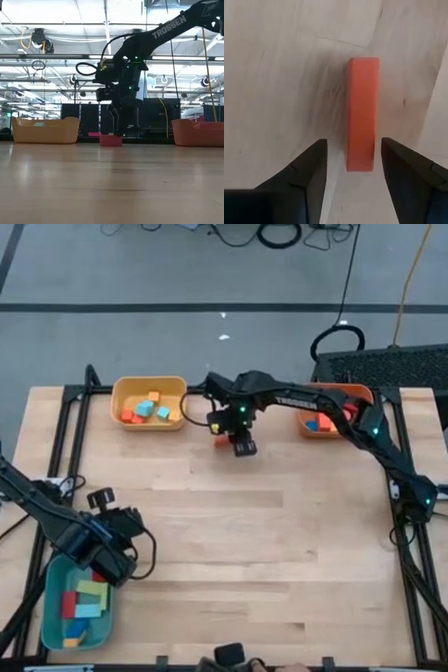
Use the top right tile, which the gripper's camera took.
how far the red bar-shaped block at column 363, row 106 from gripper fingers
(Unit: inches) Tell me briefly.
The red bar-shaped block at column 363, row 106 sits 0.9 inches from the gripper's fingertips.
